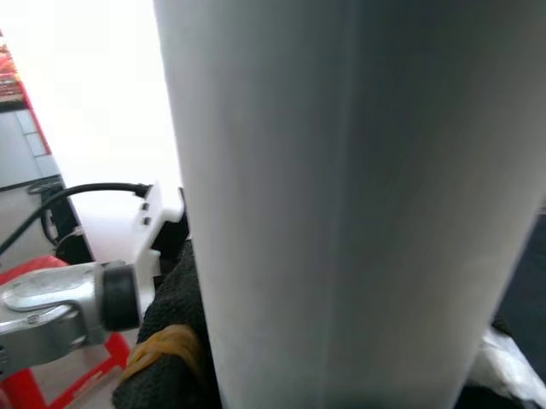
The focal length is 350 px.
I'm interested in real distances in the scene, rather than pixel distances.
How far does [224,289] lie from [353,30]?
0.154 feet

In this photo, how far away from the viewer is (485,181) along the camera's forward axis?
1.96 inches

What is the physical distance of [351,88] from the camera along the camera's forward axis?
0.152 ft

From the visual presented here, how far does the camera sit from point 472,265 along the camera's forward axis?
5.5cm

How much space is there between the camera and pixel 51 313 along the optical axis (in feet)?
0.779

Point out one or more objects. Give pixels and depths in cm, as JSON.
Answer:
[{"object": "leg", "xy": [342, 196], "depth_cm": 5.0}]

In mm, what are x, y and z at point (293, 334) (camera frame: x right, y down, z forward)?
(4, 23, 60)

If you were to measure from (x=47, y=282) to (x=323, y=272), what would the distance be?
26.7 cm

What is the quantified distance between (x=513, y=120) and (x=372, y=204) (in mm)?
22

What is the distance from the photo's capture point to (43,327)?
0.765 feet

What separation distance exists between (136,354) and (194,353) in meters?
0.012

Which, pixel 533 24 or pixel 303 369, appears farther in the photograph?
pixel 303 369

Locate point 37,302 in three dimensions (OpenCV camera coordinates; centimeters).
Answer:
(-16.3, 7.0, 24.0)

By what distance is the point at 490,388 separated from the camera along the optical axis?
0.067 metres

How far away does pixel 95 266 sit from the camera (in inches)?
10.63

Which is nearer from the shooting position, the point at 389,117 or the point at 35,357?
the point at 389,117

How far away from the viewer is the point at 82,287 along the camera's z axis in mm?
250

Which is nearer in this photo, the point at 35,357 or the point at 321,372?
the point at 321,372
